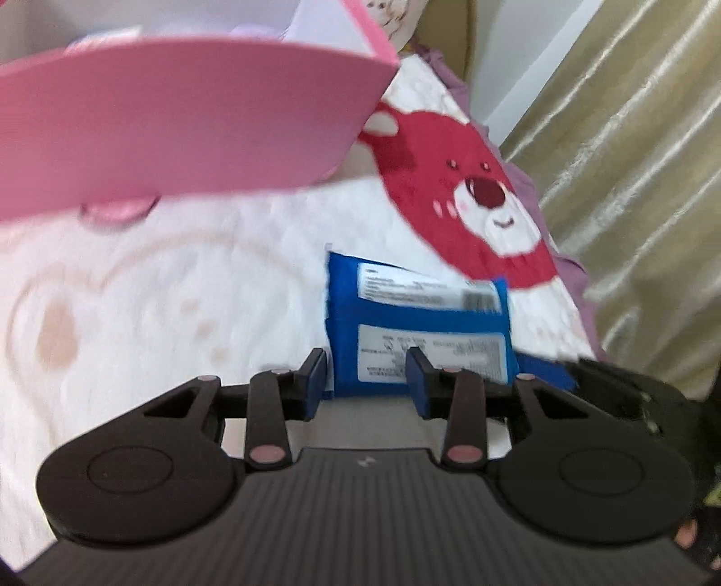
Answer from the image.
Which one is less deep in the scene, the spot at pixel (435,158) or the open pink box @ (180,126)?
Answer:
open pink box @ (180,126)
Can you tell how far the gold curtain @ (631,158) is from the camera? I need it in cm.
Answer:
40.4
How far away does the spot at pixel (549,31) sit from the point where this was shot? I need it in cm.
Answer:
52.2
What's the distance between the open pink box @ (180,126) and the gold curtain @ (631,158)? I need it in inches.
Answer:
24.7
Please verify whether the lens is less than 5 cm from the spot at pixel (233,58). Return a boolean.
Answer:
False
